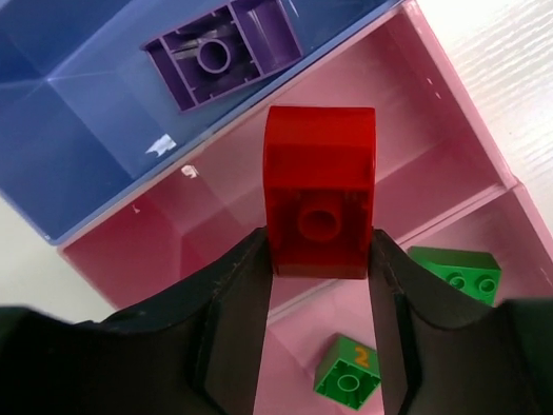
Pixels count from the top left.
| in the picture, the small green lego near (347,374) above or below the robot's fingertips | Below. |
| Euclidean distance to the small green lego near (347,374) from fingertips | 131 millimeters. |
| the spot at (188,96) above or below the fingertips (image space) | Above. |
